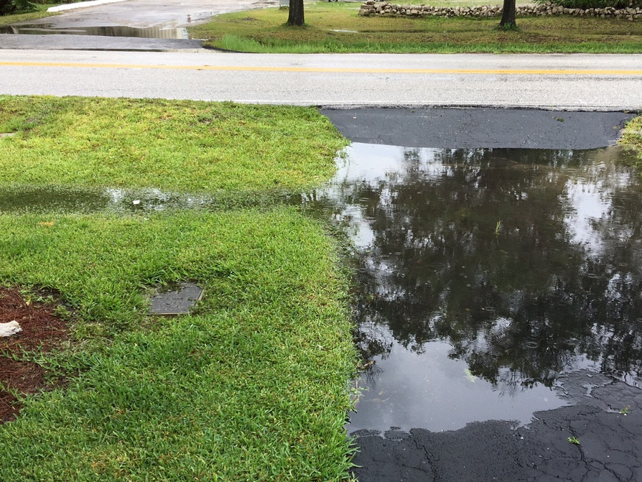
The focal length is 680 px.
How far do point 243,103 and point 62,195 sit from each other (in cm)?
404

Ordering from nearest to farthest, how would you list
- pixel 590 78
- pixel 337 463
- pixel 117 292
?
pixel 337 463 → pixel 117 292 → pixel 590 78

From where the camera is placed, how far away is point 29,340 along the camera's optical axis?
4051 millimetres

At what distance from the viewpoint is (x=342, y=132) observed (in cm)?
928

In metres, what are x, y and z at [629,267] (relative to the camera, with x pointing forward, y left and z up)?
(5.23, -2.40, -0.21)

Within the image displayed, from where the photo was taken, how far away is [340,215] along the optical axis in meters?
6.34

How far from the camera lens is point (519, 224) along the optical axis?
611 cm

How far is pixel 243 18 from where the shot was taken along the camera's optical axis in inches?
981

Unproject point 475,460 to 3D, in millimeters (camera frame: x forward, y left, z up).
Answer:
(3149, -724, -1030)

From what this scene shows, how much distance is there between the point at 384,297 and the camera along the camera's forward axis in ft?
15.6

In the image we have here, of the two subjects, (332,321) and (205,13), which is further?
(205,13)

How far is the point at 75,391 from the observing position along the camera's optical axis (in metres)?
3.58

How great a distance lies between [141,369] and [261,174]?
155 inches

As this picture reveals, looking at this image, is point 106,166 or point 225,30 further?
point 225,30

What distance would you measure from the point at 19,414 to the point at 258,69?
1113 cm

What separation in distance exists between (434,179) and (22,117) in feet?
18.8

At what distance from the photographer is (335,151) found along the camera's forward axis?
8387 millimetres

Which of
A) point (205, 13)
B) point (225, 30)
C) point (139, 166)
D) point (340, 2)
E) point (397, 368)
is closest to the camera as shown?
point (397, 368)

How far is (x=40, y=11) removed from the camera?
1008 inches

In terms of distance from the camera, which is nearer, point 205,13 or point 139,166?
point 139,166

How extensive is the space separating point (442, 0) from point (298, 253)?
3290 centimetres

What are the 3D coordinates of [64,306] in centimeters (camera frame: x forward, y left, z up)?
(449, 167, -43)

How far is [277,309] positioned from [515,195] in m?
3.48
